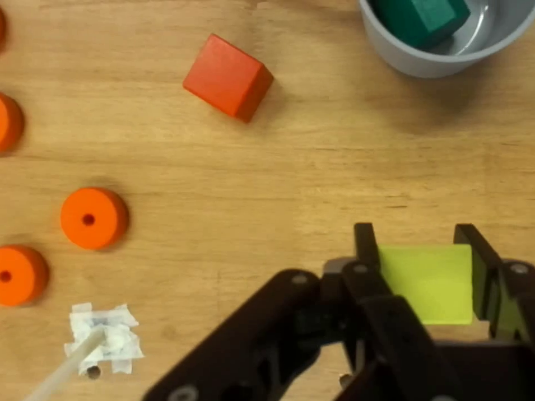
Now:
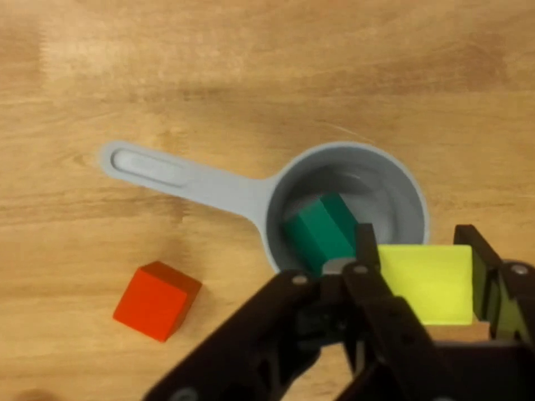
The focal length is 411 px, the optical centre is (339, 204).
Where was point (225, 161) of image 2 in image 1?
out of view
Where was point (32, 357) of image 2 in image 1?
[102, 143]
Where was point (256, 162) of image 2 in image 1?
out of view
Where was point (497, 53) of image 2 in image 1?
out of view
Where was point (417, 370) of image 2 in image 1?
on the gripper
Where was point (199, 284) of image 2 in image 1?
[270, 78]
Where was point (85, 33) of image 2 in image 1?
out of view
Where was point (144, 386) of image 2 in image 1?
[210, 183]
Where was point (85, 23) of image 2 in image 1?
out of view
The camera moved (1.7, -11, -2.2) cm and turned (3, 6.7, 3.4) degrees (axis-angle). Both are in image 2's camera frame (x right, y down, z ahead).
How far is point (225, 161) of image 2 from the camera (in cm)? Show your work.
Same point in image 1: out of view, so can't triangulate
Depth by eye ≈ 26.3 cm
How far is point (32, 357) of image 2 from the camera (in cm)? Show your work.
Same point in image 1: (102, 143)
Lens distortion: small
With the camera's turn undone = (102, 143) rotated by (-3, -6.7, -3.4) degrees = (32, 178)
Disparity in y = 178 − 357 = -179 px
Pixels from centre = 178 − 204 = -26 px
Depth = (focal length × move down − pixels from centre × move ahead) ÷ disparity = (411 × (-11) − (-26) × (-2.2)) ÷ (-179) = (-4521 − 57.2) ÷ (-179) = -4578.2 ÷ (-179) = 25.6 cm
